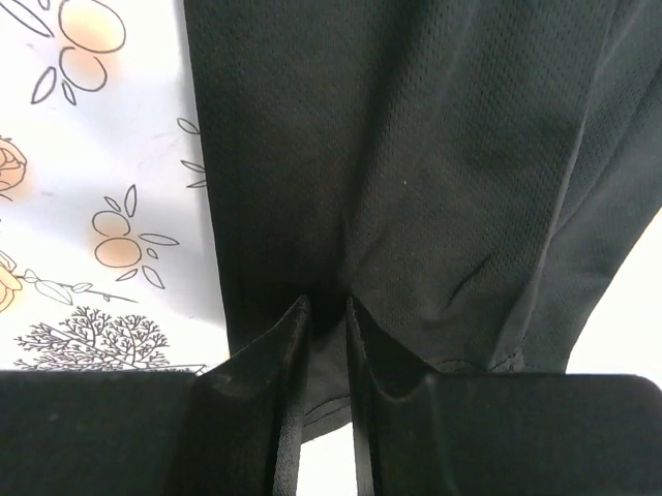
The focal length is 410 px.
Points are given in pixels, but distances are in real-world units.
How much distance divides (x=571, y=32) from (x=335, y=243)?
0.086m

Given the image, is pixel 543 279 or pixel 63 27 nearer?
pixel 63 27

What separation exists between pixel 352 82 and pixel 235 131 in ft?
0.110

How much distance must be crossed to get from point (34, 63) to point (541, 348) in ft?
0.720

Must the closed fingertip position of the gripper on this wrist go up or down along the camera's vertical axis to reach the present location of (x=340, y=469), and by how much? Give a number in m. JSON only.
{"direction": "down", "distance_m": 0.109}

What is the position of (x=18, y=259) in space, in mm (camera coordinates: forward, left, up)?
(114, 89, -2)

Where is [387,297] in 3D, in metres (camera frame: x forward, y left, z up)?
(0.151, -0.021, -0.017)

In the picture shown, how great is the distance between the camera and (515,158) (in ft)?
0.402

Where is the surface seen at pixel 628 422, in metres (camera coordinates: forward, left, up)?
(0.032, -0.023, -0.013)

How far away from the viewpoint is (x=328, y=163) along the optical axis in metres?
0.119

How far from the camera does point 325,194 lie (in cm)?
12.5

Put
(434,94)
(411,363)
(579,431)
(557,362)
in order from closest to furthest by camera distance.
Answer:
(579,431)
(411,363)
(434,94)
(557,362)

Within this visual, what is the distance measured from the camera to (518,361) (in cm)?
19.2

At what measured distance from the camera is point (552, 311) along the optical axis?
0.185 m

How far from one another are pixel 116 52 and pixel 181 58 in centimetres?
1.4

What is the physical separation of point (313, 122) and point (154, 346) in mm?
98

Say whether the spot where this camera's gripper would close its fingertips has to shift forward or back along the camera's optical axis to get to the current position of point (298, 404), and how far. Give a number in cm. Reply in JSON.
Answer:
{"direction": "back", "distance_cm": 3.0}

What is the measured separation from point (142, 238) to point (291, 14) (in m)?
0.074

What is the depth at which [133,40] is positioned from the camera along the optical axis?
0.092m

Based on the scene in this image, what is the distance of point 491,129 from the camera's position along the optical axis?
0.117 m

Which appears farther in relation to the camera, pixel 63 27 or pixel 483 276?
pixel 483 276

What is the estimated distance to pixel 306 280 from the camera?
141 millimetres

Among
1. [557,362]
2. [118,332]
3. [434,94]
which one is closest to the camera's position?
[434,94]

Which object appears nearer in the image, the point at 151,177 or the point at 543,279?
the point at 151,177

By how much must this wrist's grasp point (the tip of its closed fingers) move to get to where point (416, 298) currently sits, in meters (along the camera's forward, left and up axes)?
(0.004, -0.033, 0.002)

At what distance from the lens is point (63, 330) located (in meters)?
0.132

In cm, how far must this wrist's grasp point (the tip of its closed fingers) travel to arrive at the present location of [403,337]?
3.9
